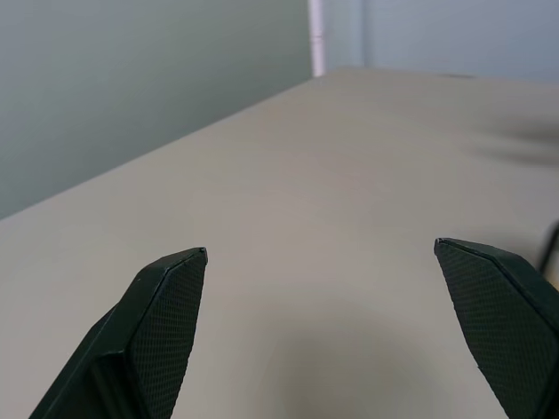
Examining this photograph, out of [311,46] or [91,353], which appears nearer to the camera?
[91,353]

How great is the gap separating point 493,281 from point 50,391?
0.284ft

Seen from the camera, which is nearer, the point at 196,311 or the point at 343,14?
the point at 196,311

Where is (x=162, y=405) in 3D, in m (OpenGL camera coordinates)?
(-0.023, -0.039, -0.068)

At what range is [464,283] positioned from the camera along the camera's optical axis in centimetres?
8.8

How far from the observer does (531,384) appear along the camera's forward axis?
6.3 centimetres

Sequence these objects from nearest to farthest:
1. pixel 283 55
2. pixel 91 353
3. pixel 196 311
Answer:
pixel 91 353 → pixel 196 311 → pixel 283 55

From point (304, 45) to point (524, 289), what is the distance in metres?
0.949

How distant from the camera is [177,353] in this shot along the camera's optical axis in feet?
0.253

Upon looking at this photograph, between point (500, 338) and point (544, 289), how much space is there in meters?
0.014

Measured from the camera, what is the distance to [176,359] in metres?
0.076

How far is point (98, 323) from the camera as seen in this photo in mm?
66

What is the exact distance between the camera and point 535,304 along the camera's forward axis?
63mm

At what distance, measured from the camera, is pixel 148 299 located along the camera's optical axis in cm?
6.7

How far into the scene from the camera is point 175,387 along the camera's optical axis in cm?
7.6

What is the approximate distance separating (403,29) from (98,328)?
3.229ft

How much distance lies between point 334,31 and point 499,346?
3.410ft

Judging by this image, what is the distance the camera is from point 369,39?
919mm

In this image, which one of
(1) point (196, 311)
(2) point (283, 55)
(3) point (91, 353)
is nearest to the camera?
(3) point (91, 353)

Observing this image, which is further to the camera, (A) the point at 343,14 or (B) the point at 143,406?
(A) the point at 343,14

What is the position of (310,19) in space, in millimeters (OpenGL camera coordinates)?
(80, 489, -891)

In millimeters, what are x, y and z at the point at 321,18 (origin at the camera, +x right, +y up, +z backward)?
(109, 499, -907)
